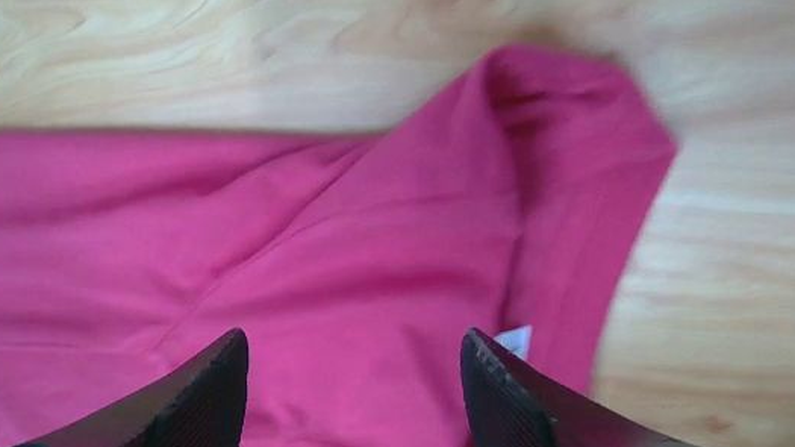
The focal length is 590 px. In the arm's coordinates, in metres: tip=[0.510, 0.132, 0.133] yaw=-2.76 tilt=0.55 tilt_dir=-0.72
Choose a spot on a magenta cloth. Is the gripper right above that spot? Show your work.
Magenta cloth: pixel (61, 264)
Spot straight below the gripper: (425, 222)
Gap right in the picture ≈ -0.189 m
Gap up in the picture ≈ -0.037 m
Picture right, in the arm's axes = (cos(yaw), sin(yaw)) = (cos(-2.76), sin(-2.76)) = (-0.928, -0.372)
Picture up, in the arm's axes = (-sin(yaw), cos(yaw)) = (0.372, -0.928)
Move = gap right × picture right + gap up × picture up = -0.189 × (-0.928, -0.372) + (-0.037) × (0.372, -0.928) = (0.162, 0.105) m
Goal = tip + move = (0.510, 0.132) + (0.162, 0.105) = (0.672, 0.237) m
Length of the move = √(0.162² + 0.105²) = 0.193 m
Lined up (within 0.02 m)? 0.193 ≥ 0.02, so no
